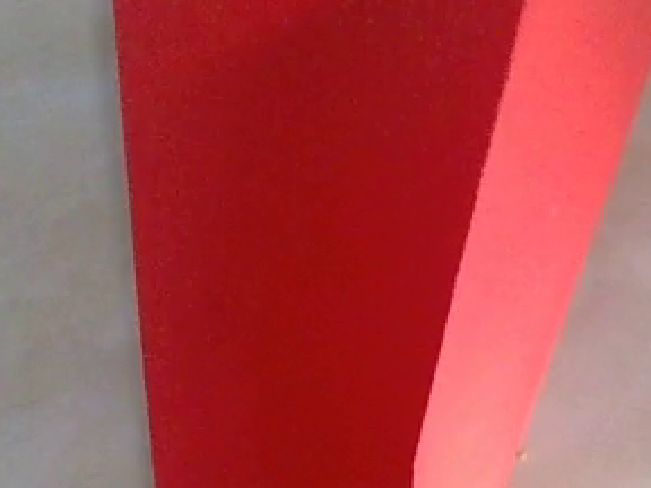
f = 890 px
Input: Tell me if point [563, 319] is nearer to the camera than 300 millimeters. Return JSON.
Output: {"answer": true}
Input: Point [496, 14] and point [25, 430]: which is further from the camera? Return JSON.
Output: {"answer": "point [496, 14]"}
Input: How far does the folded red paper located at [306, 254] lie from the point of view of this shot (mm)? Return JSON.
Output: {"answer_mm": 106}
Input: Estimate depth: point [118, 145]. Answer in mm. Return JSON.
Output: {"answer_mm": 116}
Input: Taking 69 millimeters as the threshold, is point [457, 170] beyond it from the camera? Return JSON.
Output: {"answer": true}
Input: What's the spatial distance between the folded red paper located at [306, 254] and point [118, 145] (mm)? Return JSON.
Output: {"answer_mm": 28}
